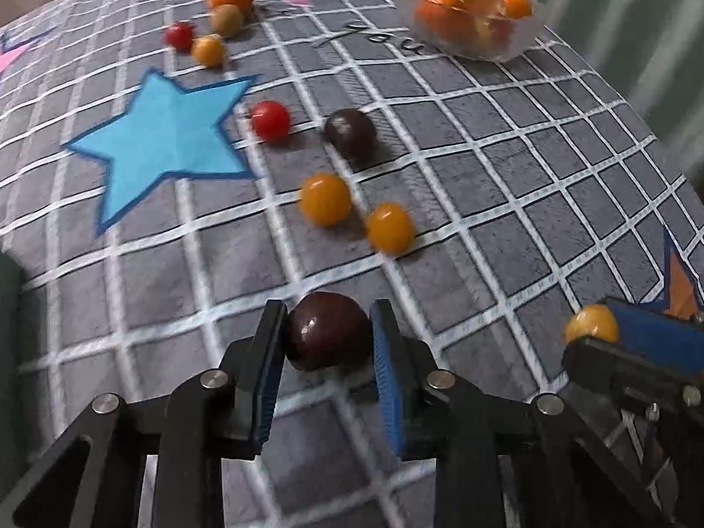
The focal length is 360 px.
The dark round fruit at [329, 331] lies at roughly 10.6cm from the camera.
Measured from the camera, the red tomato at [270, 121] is 17.5cm away.
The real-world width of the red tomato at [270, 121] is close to 2.0cm.
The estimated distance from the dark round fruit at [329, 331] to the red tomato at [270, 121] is 11.1cm.
